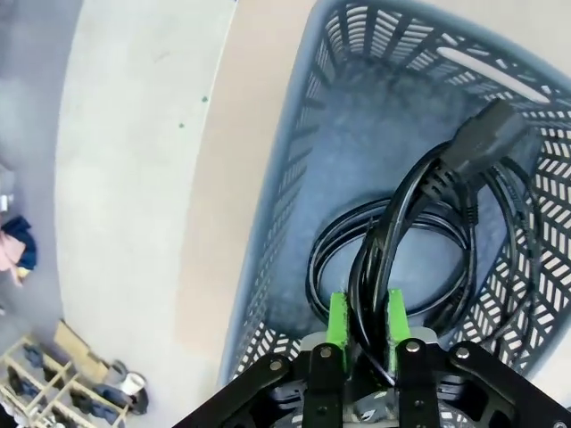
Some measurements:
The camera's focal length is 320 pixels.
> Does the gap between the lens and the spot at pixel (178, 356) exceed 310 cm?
no
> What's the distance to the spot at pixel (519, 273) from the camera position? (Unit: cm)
21.7
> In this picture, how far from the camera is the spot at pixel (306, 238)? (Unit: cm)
29.1
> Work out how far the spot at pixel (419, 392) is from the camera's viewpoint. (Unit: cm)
7.3
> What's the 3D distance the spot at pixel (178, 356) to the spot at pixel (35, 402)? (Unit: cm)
123.9
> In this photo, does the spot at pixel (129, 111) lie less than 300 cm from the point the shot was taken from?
yes
